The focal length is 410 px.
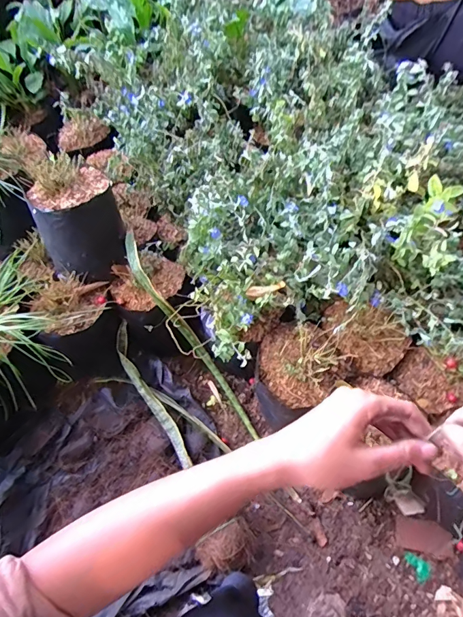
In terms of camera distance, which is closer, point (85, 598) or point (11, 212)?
point (85, 598)

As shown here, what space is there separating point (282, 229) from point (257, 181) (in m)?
0.178

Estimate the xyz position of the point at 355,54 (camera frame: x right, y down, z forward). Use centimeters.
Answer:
(23.6, -48.5, 78.0)

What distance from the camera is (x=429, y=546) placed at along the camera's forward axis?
62.9cm

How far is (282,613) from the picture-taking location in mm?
615

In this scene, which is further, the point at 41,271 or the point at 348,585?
the point at 41,271

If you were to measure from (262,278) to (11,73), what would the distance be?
0.994 m

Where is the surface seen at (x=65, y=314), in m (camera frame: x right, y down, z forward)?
(-0.303, 0.012, 0.745)

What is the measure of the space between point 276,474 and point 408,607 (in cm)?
48.9

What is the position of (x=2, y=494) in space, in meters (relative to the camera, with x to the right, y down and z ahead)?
(-0.387, 0.314, 0.690)

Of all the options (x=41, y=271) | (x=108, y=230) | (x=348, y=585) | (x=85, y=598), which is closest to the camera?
(x=85, y=598)

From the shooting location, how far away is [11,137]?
99.8 cm

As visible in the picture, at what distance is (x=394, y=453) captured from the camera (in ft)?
0.987

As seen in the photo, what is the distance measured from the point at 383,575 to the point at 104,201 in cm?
75.3

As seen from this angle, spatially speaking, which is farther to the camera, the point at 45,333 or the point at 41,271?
the point at 41,271

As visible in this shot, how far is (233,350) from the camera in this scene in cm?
63.2

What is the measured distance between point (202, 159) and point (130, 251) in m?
0.280

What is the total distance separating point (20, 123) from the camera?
110.2cm

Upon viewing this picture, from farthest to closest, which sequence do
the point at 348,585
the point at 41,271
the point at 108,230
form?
the point at 41,271 > the point at 108,230 > the point at 348,585

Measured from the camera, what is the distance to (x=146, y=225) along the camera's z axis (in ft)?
2.942

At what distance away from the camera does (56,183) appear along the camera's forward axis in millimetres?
711

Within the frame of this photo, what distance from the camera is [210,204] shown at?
2.143 feet

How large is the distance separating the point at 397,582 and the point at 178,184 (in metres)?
0.796
